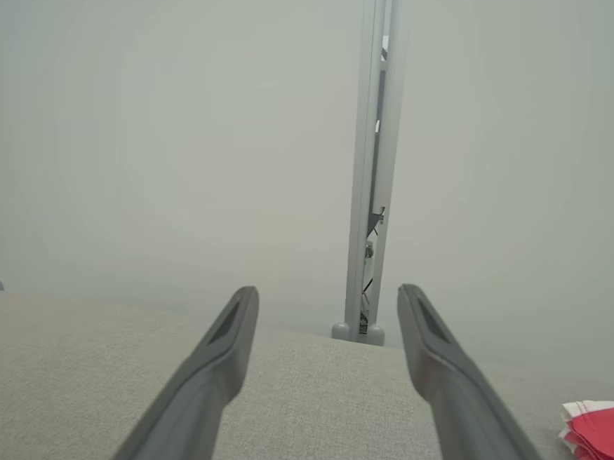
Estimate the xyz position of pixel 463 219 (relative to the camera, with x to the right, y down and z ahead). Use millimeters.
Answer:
(291, -19, 635)

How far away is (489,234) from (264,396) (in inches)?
19.67

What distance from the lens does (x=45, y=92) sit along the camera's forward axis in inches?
29.87

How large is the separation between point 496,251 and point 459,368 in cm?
64.2

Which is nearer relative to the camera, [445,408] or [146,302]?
[445,408]

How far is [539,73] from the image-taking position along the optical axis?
0.542 m

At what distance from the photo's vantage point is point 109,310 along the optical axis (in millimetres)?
534

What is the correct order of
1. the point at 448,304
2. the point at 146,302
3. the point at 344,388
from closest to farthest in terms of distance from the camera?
the point at 344,388 < the point at 448,304 < the point at 146,302

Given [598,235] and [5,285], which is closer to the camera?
[598,235]

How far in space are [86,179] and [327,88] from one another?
0.571 metres

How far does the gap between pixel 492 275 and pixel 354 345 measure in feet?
1.165

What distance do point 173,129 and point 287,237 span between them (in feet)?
1.047

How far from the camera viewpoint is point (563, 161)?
56.4 cm

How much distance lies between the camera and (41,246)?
0.872 metres

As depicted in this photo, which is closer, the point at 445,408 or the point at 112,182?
the point at 445,408

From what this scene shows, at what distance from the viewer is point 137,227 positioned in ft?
2.612

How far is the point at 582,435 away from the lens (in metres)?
0.260

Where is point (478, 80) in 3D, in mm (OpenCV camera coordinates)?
(287, -251, 571)

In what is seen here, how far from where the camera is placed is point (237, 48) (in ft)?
2.143

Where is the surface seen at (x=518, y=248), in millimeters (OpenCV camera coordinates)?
(387, 34, 618)

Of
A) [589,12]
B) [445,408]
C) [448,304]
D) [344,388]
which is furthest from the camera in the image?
[448,304]

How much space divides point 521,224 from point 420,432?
458 millimetres

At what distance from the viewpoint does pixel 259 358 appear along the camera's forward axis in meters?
0.408
